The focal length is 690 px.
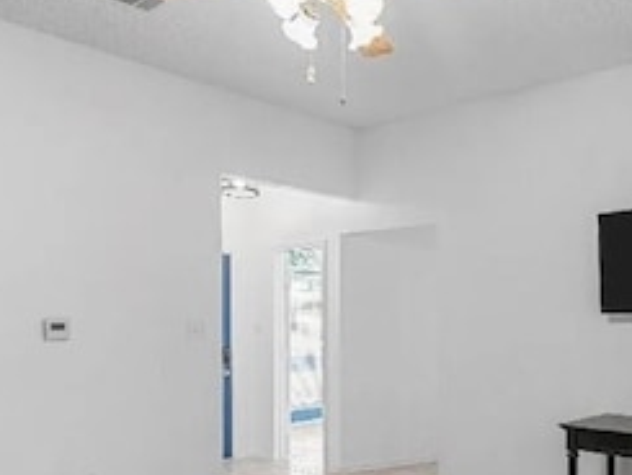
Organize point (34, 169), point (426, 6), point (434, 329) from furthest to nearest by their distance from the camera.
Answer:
point (434, 329), point (34, 169), point (426, 6)

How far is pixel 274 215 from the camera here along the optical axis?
22.6 ft

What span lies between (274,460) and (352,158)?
2.89 metres

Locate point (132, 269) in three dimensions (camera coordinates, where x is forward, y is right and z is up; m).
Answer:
(4.65, -1.05, -0.23)

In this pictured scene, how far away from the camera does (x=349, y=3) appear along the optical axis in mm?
2378

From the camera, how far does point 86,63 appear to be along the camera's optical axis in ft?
15.1

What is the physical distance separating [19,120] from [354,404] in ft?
10.6

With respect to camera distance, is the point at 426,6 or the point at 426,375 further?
the point at 426,375

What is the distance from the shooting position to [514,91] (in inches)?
189

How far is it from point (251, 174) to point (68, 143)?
4.02ft

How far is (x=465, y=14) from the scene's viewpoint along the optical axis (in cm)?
368

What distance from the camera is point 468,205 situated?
5.04 metres

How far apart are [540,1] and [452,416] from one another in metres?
2.91

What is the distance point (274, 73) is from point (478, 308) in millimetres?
2068

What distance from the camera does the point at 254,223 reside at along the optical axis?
23.4 feet

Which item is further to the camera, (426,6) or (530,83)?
(530,83)

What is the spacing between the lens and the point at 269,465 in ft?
20.9

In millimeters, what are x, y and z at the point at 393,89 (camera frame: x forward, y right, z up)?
(4942, 581, 998)

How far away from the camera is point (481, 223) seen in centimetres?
494

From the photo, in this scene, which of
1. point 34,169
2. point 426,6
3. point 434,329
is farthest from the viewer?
point 434,329

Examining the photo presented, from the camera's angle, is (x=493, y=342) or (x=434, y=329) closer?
(x=493, y=342)

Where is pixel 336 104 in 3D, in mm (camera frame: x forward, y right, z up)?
(5365, 214, 948)

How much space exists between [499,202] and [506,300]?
0.70m
